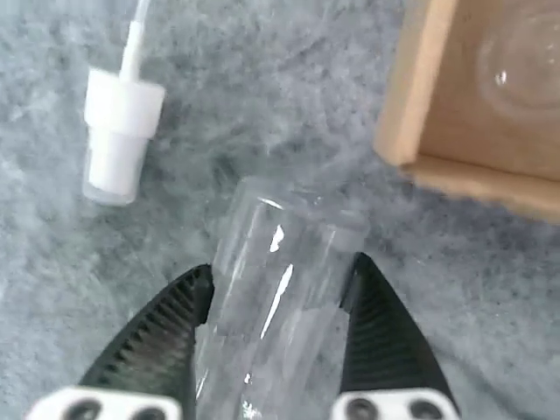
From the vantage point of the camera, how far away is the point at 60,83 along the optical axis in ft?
0.49

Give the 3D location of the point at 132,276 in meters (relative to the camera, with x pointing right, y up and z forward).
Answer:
(-0.063, -0.027, 0.161)

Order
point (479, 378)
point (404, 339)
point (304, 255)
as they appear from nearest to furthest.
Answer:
1. point (404, 339)
2. point (304, 255)
3. point (479, 378)

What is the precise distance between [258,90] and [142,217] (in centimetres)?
6.7

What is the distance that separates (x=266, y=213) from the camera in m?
0.12

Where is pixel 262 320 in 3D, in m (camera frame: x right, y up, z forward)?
(-0.009, -0.036, 0.129)

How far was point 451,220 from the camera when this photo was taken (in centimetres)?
14.7

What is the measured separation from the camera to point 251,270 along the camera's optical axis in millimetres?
126

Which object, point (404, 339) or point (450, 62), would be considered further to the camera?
point (450, 62)

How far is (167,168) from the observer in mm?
151

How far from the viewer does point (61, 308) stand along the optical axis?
0.17 m

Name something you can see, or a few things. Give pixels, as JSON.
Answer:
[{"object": "clear bottle", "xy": [263, 351]}]

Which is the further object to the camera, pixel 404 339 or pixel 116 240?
pixel 116 240

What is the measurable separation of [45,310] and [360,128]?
0.15 meters

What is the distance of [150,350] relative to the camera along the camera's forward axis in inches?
3.64

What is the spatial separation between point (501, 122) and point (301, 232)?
0.270 ft

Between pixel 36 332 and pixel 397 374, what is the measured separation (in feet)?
0.51

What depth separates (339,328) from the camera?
15.3 centimetres
